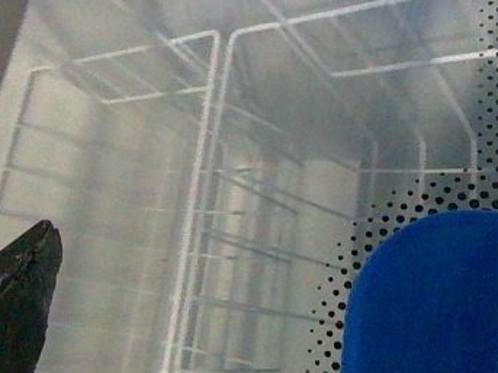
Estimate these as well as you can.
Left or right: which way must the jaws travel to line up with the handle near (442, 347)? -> The side of the gripper that the handle near (442, 347) is on is the right.
